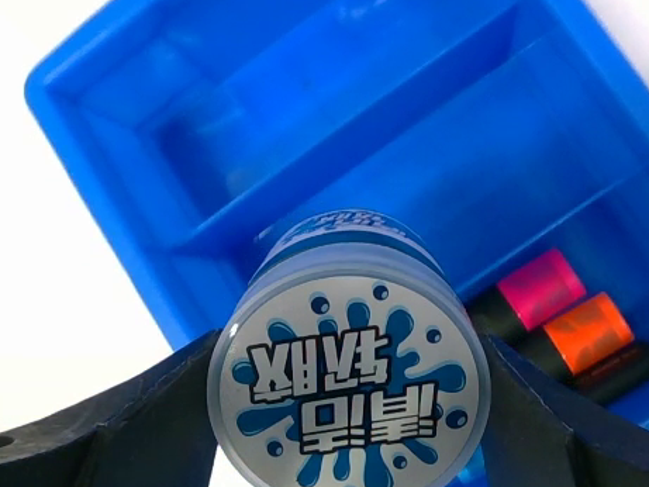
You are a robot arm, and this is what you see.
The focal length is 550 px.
From the camera, how far is the point at (42, 307) (m)? Format: JSON
Answer:
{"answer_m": 0.332}
So how far is the point at (19, 324) from the point at (272, 372) (m)? Format: JSON
Answer:
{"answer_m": 0.277}
For this image, determine the depth of the point at (19, 324). [m] Format: JSON
Answer:
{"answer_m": 0.335}
